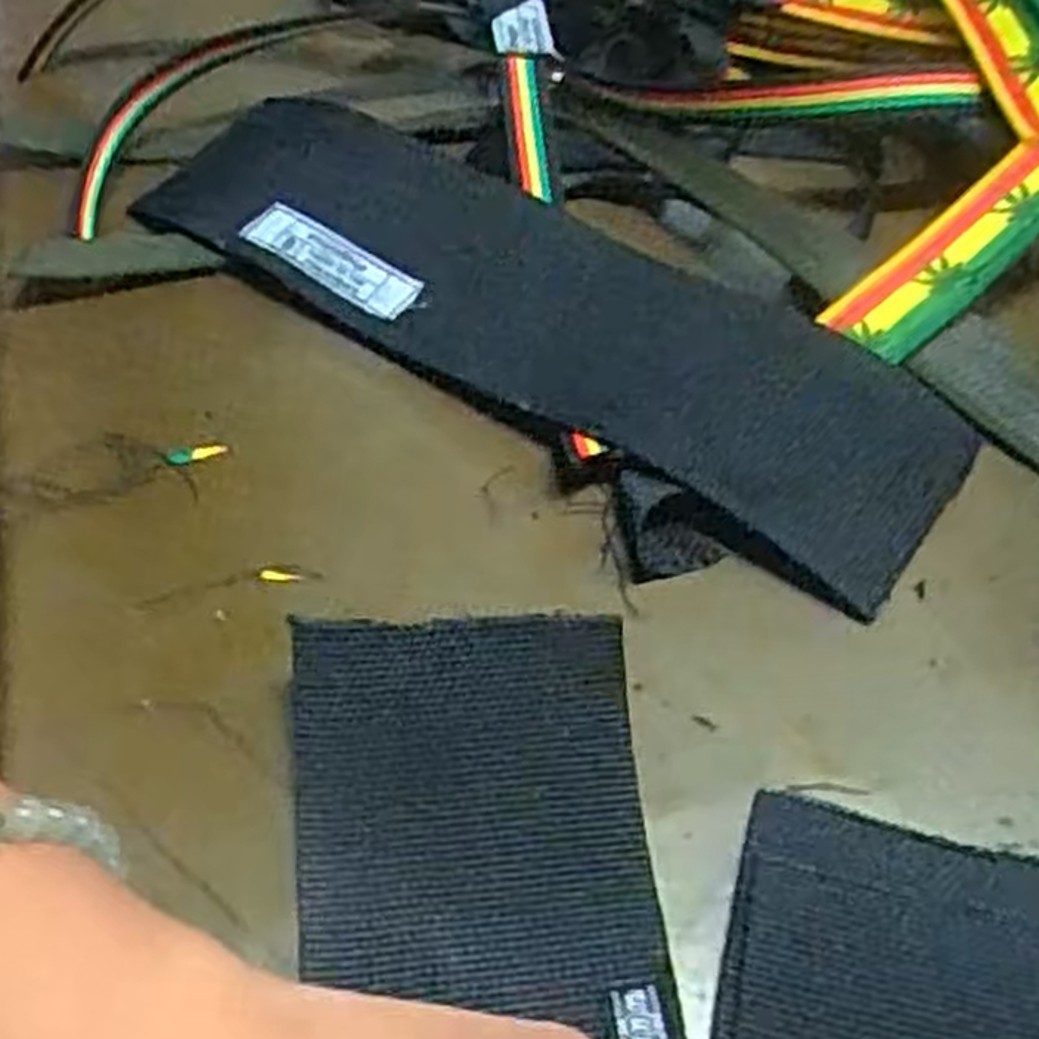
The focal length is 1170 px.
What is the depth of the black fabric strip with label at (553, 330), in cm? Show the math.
Endpoints: (223, 129), (933, 526)
Physical size: about 25.2 cm
Size in pixels = sqrt((933 - 223)^2 + (526 - 129)^2) = 813 px
Depth = focal length * physical size / size in pixels = 1170 * 25.2 / 813 = 36.3 cm
